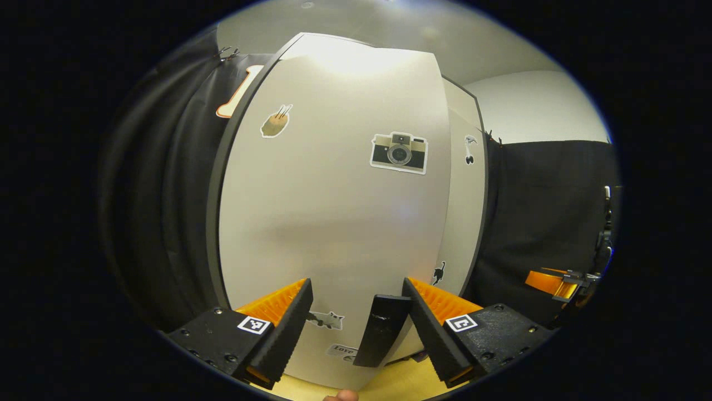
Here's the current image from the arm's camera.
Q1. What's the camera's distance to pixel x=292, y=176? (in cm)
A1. Approx. 16.1 centimeters.

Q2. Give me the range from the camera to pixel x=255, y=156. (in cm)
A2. Approx. 16.1 centimeters.

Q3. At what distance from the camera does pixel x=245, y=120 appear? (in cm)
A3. Approx. 16.0 centimeters.

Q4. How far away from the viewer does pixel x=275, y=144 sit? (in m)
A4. Approx. 0.162 meters.

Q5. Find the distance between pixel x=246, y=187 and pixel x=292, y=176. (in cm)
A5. Approx. 5.5 centimeters.

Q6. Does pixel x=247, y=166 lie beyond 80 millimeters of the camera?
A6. Yes.

